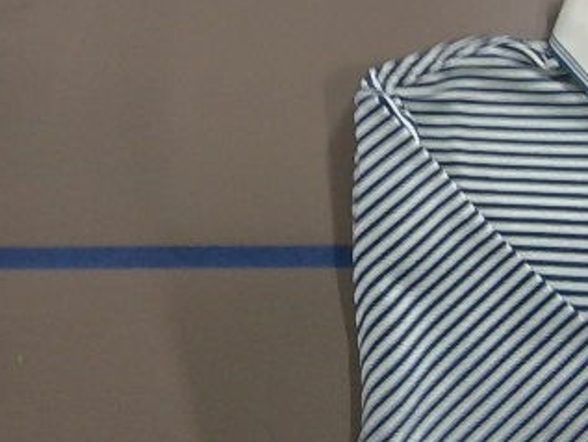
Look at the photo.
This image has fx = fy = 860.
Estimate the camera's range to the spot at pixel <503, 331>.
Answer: 373 millimetres
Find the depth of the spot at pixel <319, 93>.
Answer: 406 millimetres
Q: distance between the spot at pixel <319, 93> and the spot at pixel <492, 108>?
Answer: 82 millimetres
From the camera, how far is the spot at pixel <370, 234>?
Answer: 386 millimetres
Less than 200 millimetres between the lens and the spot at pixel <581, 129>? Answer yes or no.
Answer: no
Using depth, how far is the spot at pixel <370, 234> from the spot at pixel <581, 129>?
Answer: 112 millimetres
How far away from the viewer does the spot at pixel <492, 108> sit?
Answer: 396 millimetres
